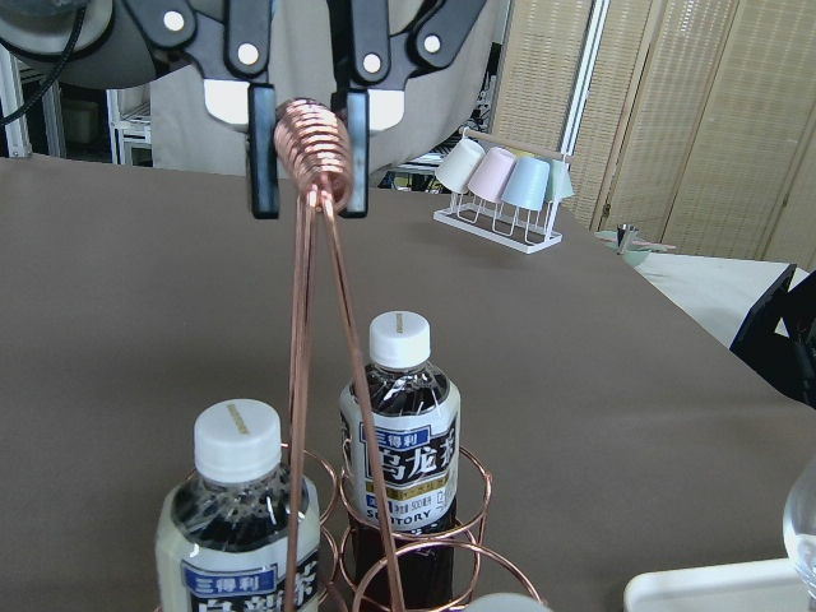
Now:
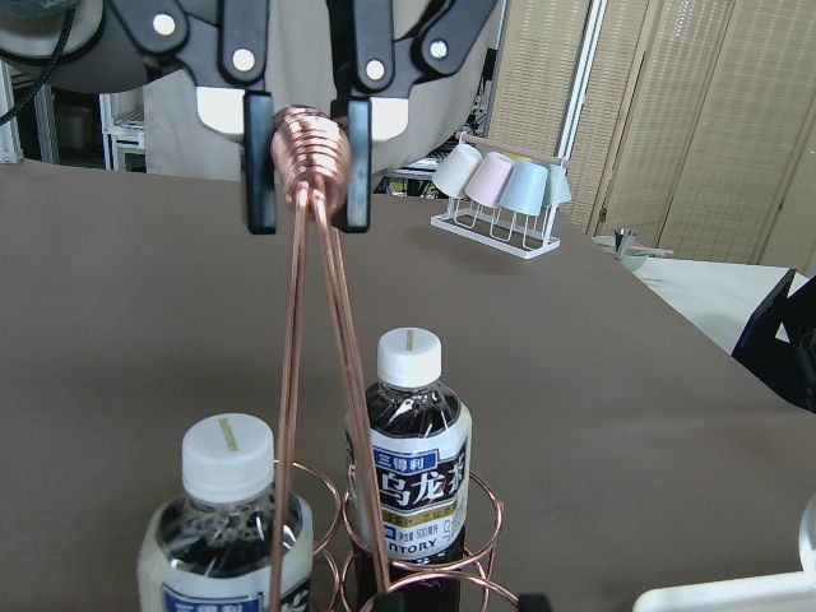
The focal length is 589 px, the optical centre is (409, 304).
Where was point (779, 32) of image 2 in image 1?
[785, 27]
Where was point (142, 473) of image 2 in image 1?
[148, 458]
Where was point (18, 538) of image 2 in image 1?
[29, 518]
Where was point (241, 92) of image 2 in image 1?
[246, 84]
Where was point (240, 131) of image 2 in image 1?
[245, 122]
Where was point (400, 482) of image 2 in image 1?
[395, 458]
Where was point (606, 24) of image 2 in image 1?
[610, 20]
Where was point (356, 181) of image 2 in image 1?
[355, 169]
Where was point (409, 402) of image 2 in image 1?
[401, 382]
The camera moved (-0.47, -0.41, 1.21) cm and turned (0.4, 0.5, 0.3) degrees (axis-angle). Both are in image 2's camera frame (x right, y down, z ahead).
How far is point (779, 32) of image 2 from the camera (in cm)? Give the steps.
Match in image 1: (785, 27)
Lens distortion: small
Corrected for the turn = (785, 27) rotated by (-0.4, -0.5, -0.3) degrees = (775, 32)
Parallax in x = 775 - 779 = -4 px, too small to triangulate
Depth ≈ 185.1 cm
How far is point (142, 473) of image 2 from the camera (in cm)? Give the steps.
Match in image 1: (148, 458)
Lens distortion: small
Corrected for the turn = (148, 458) rotated by (-0.4, -0.5, -0.3) degrees = (142, 464)
Parallax in y = 464 - 473 = -9 px, too small to triangulate
Depth ≈ 48.0 cm
